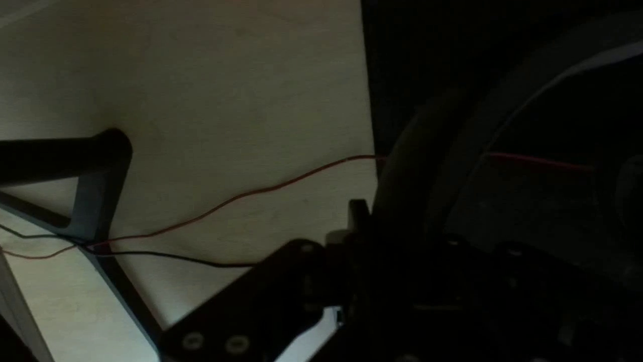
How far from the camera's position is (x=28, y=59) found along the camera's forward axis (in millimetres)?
431

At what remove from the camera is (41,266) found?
583mm

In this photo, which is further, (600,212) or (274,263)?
(600,212)

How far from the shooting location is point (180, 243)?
0.445 m

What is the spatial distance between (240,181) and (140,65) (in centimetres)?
15.7

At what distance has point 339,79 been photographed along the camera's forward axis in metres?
0.307

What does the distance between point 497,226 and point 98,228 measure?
18.65 inches

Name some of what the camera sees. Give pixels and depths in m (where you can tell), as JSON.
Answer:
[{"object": "red cable", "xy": [261, 191]}, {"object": "headband", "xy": [407, 165], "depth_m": 0.124}]

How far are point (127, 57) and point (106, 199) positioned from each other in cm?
18.3

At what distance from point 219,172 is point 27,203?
35.5 centimetres

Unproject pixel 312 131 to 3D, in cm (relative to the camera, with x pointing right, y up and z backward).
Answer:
(-0.9, 4.6, -33.2)

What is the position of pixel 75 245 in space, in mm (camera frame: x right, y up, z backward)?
(-336, -86, -503)

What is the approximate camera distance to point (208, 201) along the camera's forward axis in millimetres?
405

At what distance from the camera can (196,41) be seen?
34.3 cm

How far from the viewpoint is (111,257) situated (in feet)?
1.663

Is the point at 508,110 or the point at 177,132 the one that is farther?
the point at 177,132

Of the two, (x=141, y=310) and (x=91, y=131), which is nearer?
(x=91, y=131)

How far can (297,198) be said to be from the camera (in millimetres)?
361
